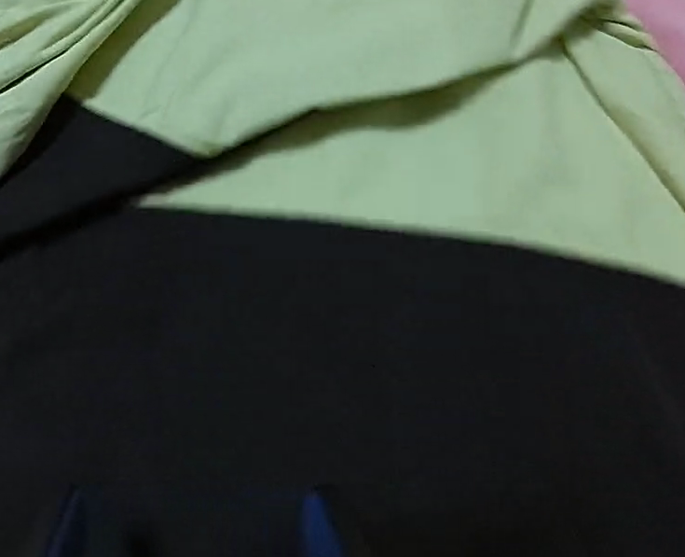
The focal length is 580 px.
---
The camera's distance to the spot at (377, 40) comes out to 7.4 inches.
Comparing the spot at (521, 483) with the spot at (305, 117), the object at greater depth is the spot at (305, 117).
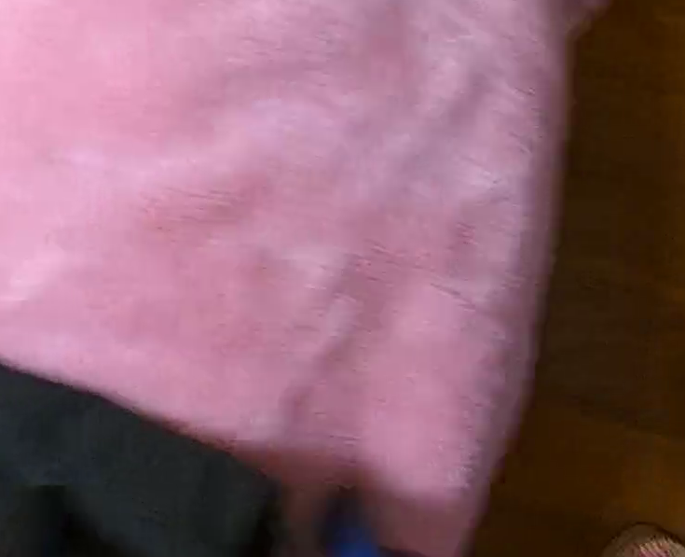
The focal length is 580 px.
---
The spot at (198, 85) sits 4.7 inches from the camera.
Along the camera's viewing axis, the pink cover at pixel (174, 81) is 4.7 inches out.
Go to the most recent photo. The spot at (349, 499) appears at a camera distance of 4.1 inches.
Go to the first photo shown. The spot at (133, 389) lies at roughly 6.1 inches from the camera.
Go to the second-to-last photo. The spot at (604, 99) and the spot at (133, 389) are 7.0 inches apart.
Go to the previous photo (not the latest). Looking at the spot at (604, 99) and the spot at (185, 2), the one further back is the spot at (185, 2).
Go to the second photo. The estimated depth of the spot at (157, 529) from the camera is 4.0 inches.
